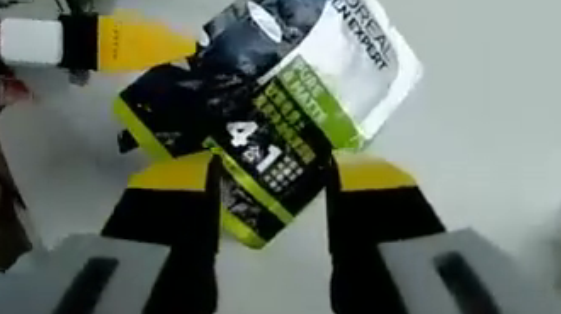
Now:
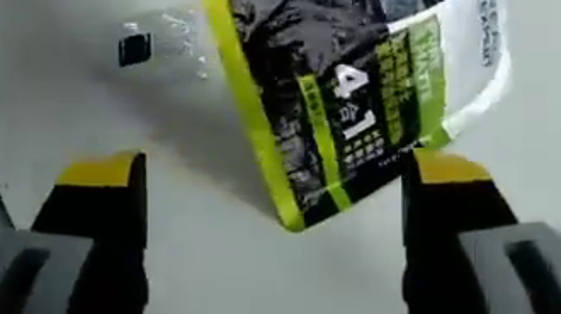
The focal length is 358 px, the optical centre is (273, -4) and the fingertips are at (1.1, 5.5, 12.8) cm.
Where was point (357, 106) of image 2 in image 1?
[258, 146]
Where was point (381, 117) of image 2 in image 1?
[286, 147]
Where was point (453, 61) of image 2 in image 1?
[337, 81]
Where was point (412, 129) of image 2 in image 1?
[322, 145]
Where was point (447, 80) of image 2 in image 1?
[338, 98]
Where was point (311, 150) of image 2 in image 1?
[236, 188]
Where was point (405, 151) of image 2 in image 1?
[326, 163]
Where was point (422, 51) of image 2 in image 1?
[299, 86]
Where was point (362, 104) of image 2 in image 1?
[262, 144]
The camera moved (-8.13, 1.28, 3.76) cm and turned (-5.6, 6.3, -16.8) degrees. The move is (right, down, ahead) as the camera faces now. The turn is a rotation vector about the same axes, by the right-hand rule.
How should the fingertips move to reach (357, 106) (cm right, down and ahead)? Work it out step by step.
In image 1: (258, 146)
Lens distortion: small
With the camera's turn undone = (258, 146) rotated by (5.6, -6.3, 16.8) degrees = (183, 93)
Parallax in x = 183 - 357 = -174 px
Pixels from centre = 183 - 273 = -90 px
Depth = (focal length * move right - pixels from centre * move ahead) / parallax = (358 * (-8.13) - (-90) * 3.76) / (-174) = (-2910.54 - (-338.4)) / (-174) = -2572.14 / (-174) = 14.8 cm
Right of the camera ~ 3.7 cm
Down from the camera ~ 4.8 cm
Offset = (right, down, depth) - fingertips = (3.7, 4.8, 14.8) - (1.1, 5.5, 12.8) = (2.6, -0.7, 2.0) cm
Between the fingers? no
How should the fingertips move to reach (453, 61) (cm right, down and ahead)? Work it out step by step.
In image 1: (337, 81)
Lens distortion: too large to triangulate
Estimated depth ~ 15.5 cm
Right of the camera ~ 8.6 cm
Down from the camera ~ 3.1 cm
Offset = (right, down, depth) - fingertips = (8.6, 3.1, 15.5) - (1.1, 5.5, 12.8) = (7.5, -2.4, 2.7) cm
Between the fingers? no
